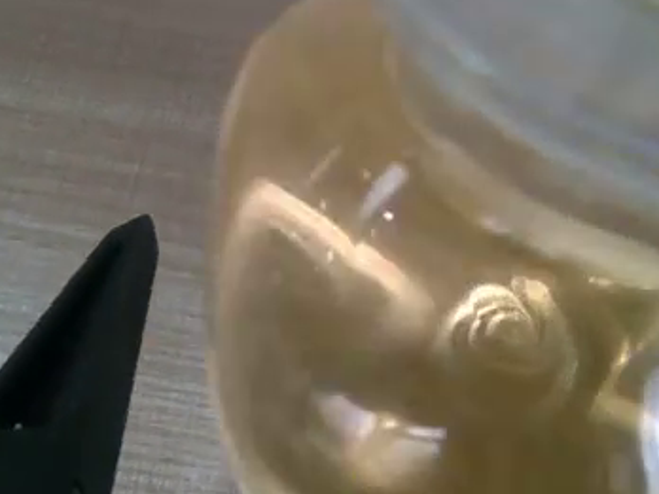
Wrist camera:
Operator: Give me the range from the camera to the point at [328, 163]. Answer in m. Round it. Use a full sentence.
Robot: The depth of the point at [328, 163] is 0.21 metres.
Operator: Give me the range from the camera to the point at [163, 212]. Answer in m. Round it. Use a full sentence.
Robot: The depth of the point at [163, 212] is 0.20 metres.
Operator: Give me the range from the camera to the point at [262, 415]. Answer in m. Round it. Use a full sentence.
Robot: The depth of the point at [262, 415] is 0.17 metres.
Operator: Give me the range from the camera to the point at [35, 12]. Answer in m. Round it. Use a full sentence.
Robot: The depth of the point at [35, 12] is 0.24 metres.
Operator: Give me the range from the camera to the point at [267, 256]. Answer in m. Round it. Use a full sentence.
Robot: The depth of the point at [267, 256] is 0.19 metres.
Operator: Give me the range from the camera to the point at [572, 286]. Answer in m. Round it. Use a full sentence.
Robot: The depth of the point at [572, 286] is 0.19 metres.
